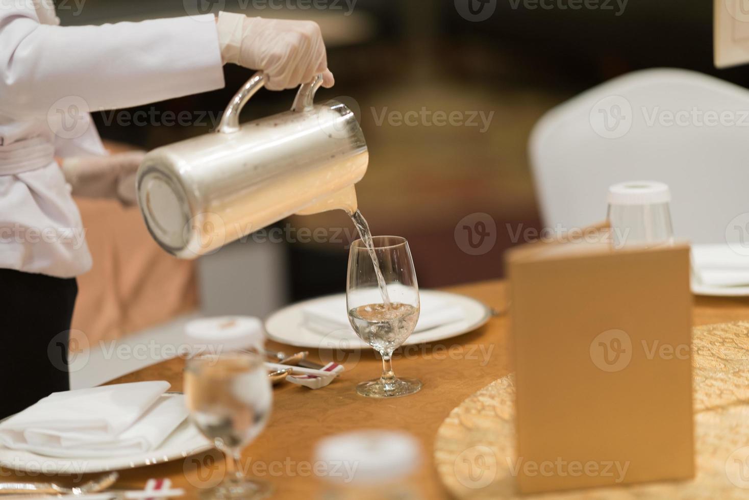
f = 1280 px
### Would the white plate at (348, 339) be more than 90 centimetres from the camera in this shot? Reply YES or NO.
YES

### i need the depth for the spot at (657, 336)
Report lengths in centimetres. Roughly is fine. Say it as you would aloud.
one hundred thirteen centimetres

### how far is it the silver metal pitcher at (251, 173) to the tan menu card at (601, 366)
Report lengths in centimetres. Roughly is fine. Say it as you would aloud.
forty centimetres

